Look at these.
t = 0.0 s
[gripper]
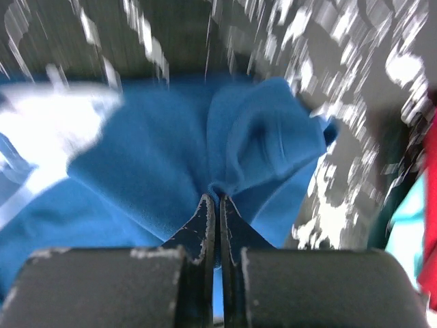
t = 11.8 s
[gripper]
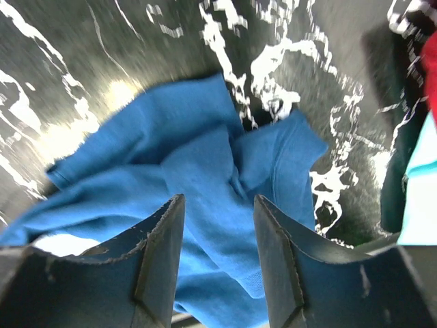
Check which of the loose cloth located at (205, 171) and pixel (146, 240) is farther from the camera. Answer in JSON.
{"value": "loose cloth located at (205, 171)"}
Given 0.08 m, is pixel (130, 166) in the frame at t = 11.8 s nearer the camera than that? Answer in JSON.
{"value": false}
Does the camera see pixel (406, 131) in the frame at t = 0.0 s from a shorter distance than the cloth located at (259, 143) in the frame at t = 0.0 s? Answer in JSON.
{"value": false}
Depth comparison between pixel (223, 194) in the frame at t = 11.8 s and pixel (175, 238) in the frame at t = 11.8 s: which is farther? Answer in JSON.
{"value": "pixel (223, 194) in the frame at t = 11.8 s"}
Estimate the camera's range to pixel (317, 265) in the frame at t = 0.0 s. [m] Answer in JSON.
{"value_m": 0.032}
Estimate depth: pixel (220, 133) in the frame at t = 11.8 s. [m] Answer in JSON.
{"value_m": 0.184}
